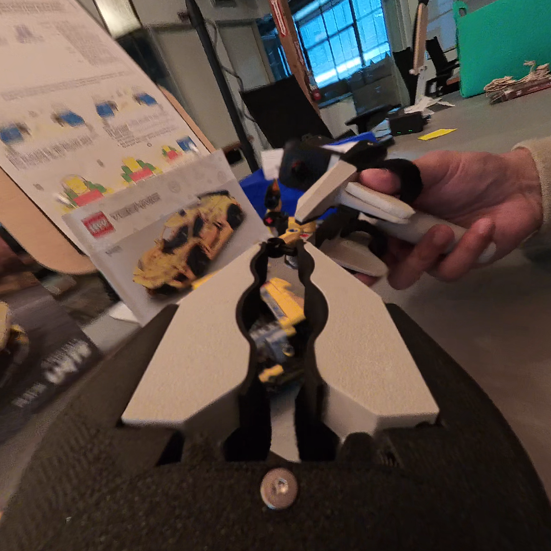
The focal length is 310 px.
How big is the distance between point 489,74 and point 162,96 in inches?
45.87

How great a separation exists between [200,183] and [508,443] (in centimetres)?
49.6

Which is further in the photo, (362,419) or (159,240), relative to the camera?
(159,240)

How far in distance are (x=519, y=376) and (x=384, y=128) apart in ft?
4.18

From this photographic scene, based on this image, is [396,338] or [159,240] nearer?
[396,338]

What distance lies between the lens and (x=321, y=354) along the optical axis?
0.257ft

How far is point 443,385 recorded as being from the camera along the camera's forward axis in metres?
0.07

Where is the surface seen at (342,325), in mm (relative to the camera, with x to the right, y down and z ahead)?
(19, 14, 87)

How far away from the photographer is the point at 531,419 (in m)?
0.17

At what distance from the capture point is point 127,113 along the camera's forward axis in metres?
0.50

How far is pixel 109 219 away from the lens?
1.278 ft

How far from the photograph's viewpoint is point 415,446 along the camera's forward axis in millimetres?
59

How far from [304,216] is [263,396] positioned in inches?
6.26

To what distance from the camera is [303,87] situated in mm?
4252

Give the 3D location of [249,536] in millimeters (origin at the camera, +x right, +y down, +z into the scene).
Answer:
(-4, 38, 45)

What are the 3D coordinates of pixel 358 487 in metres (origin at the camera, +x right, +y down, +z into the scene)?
(0.014, 0.034, 0.050)

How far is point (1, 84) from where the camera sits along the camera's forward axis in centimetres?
42.1

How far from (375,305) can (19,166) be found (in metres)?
0.49

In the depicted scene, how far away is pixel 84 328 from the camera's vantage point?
570mm

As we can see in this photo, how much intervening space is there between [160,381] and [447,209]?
0.23 meters
